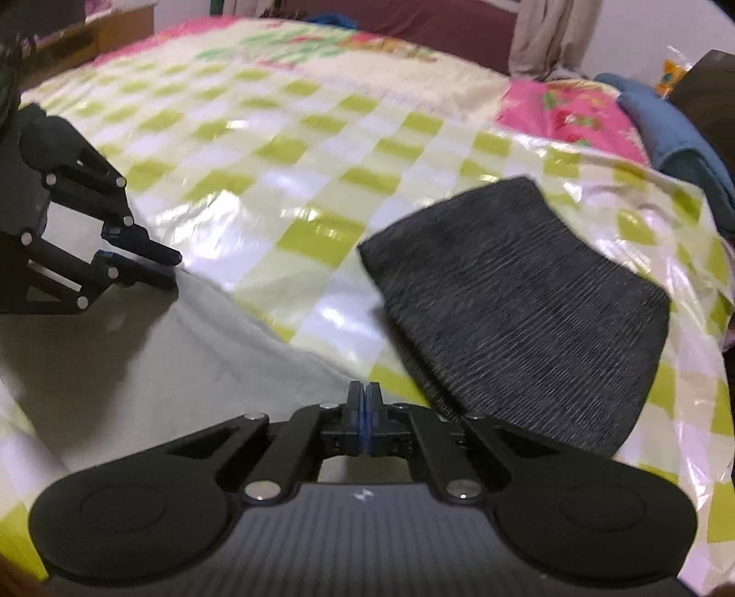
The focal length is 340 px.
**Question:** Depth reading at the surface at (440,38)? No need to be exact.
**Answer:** 145 cm.

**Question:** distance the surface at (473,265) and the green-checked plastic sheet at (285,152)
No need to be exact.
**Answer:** 24 cm.

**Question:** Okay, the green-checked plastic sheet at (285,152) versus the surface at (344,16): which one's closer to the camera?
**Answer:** The green-checked plastic sheet at (285,152).

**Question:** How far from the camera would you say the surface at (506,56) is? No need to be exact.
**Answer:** 137 cm.

